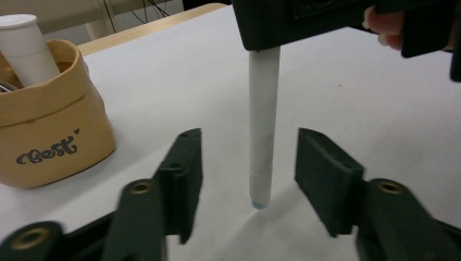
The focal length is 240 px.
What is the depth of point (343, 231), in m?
0.076
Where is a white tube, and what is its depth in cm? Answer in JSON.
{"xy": [264, 59], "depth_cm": 9.1}
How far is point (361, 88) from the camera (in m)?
0.254
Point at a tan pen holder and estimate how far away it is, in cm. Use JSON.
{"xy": [57, 136], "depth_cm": 14.9}
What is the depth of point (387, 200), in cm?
6.1
